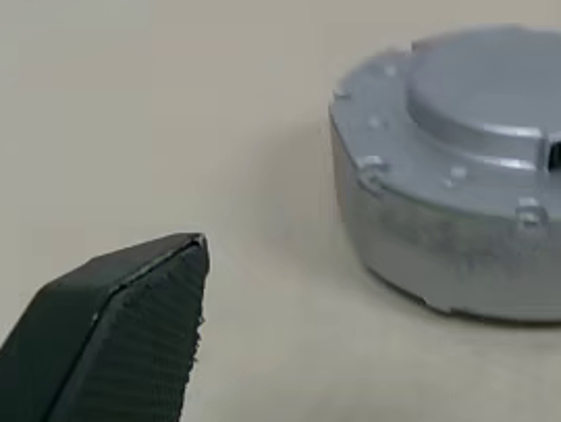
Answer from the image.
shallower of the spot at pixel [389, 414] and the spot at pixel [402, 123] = The spot at pixel [389, 414].
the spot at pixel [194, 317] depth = 10.0 cm.
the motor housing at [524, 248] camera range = 16.2 cm.
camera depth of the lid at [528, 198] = 16.2 cm.
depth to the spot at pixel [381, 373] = 16.6 cm.
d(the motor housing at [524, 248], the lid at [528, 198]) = 1.0 cm.
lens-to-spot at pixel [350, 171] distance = 18.7 cm.
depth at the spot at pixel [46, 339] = 7.3 cm.
